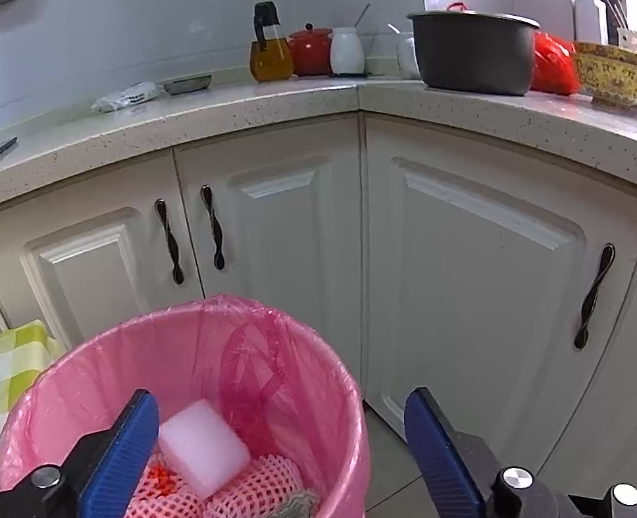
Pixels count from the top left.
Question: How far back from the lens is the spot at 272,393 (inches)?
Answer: 13.1 inches

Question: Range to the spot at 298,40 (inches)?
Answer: 33.6 inches

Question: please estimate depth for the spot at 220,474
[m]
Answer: 0.301 meters

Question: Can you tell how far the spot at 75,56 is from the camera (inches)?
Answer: 30.9 inches

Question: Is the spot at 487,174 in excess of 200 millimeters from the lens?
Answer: Yes

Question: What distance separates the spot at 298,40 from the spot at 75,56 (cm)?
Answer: 55.1 centimeters

